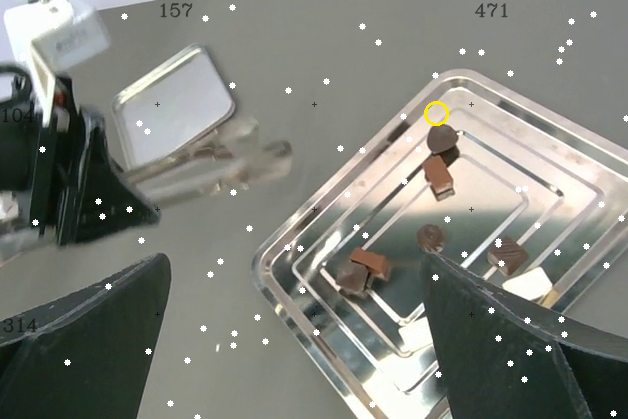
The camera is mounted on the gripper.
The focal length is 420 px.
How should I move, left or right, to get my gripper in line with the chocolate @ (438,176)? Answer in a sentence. The chocolate @ (438,176) lies to the gripper's right.
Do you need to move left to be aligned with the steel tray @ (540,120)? No
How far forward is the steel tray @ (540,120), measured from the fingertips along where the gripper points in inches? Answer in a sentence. The forward offset of the steel tray @ (540,120) from the gripper's fingertips along the gripper's pointing direction is 10.3 in.
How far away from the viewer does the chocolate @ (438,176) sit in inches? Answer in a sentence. Relative to the camera, the chocolate @ (438,176) sits at a depth of 17.1 in.
